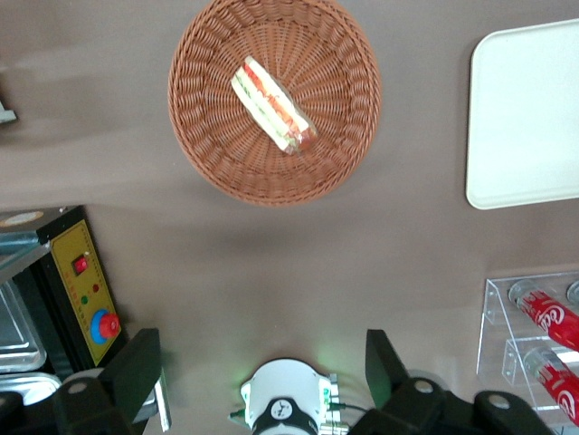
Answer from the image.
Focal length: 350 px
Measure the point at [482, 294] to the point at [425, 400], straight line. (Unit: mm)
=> Roughly 653 mm in a straight line.
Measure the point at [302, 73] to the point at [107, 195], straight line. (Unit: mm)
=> Roughly 379 mm in a straight line.
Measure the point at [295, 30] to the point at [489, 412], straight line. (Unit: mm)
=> Roughly 509 mm in a straight line.
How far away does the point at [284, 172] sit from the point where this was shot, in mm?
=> Looks like 559 mm.
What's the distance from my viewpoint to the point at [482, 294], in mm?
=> About 659 mm from the camera.
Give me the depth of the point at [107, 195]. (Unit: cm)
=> Its depth is about 59.1 cm.
